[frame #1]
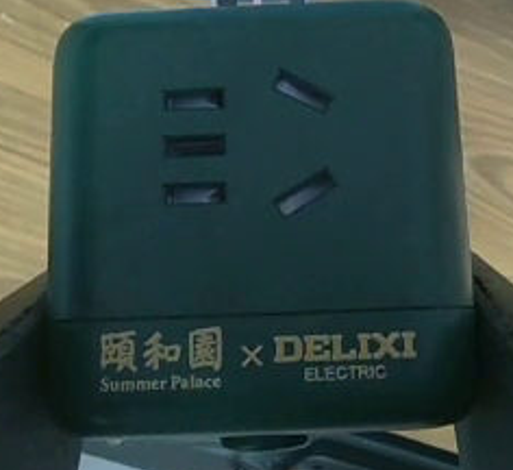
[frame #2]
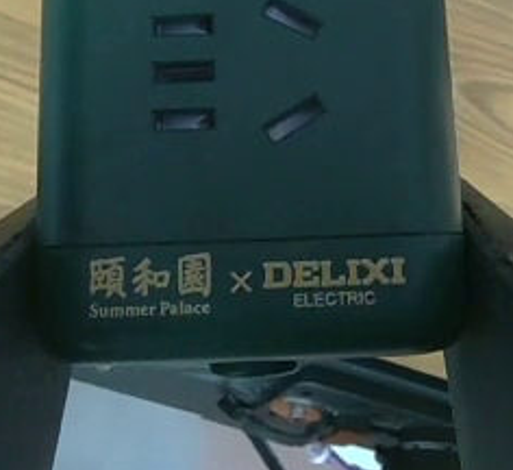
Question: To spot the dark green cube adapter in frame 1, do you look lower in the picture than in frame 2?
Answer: Yes

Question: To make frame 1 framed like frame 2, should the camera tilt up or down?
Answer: Down

